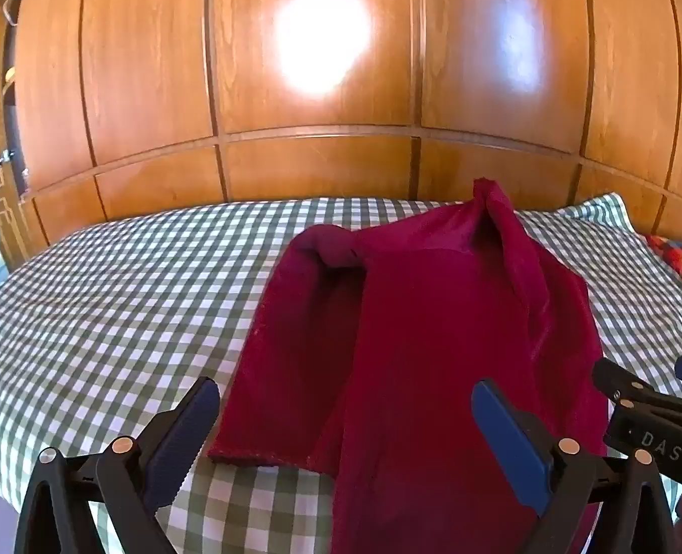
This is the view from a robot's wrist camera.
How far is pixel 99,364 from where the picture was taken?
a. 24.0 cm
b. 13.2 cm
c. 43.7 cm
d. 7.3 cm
a. 24.0 cm

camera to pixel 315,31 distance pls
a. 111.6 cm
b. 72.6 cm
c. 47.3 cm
c. 47.3 cm

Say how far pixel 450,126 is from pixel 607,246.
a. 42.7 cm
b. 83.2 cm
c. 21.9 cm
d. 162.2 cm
a. 42.7 cm

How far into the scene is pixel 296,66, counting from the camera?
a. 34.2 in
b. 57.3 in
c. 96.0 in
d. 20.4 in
d. 20.4 in

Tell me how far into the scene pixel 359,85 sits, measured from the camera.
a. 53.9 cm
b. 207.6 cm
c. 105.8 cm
a. 53.9 cm

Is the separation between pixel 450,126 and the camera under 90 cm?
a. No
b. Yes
b. Yes

